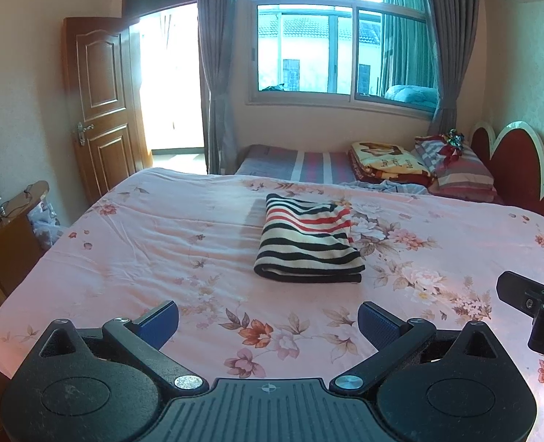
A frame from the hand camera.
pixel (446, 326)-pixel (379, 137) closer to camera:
Pixel (446, 326)
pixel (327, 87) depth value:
2.13 metres
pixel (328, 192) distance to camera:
0.87 metres
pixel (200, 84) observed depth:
2.06 metres
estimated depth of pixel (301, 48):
2.01 metres
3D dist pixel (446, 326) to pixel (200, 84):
2.32 metres
